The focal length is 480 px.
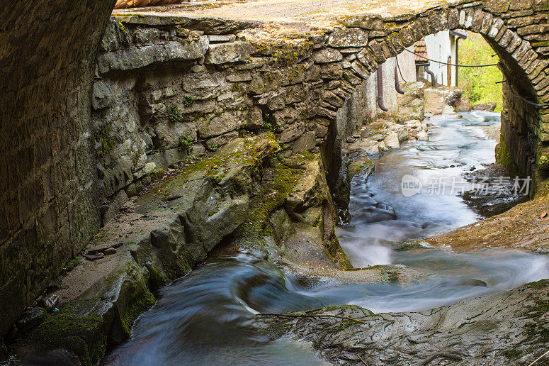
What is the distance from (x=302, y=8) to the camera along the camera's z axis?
26.9 feet

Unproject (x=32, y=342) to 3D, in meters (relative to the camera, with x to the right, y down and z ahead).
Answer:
(-1.22, 0.80, 2.40)

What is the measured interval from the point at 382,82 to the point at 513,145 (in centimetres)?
637

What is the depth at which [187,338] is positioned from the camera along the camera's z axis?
9.10ft

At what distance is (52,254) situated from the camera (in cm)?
287

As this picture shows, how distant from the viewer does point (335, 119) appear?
24.0ft

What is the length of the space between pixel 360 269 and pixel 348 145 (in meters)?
7.31

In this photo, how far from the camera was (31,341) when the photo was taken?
2.40 meters

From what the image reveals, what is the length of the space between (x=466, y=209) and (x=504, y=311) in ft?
20.2

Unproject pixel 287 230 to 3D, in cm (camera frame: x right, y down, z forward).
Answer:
(14, 52, 521)

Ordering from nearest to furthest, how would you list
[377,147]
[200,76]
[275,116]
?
[200,76] < [275,116] < [377,147]

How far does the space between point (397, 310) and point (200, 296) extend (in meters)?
1.38

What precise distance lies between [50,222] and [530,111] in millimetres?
7277

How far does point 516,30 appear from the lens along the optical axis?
22.1 feet

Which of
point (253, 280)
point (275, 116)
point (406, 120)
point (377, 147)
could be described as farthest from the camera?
point (406, 120)

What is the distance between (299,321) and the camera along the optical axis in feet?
9.46

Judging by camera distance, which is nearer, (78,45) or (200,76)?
(78,45)

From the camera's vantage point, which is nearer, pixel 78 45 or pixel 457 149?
pixel 78 45

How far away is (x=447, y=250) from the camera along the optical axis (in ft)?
18.7

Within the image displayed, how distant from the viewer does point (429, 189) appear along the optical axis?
368 inches

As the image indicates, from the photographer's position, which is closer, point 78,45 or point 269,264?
point 78,45

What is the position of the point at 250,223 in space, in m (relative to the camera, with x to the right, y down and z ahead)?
(-0.23, 0.39, 4.65)

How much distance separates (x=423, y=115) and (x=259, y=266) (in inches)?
537
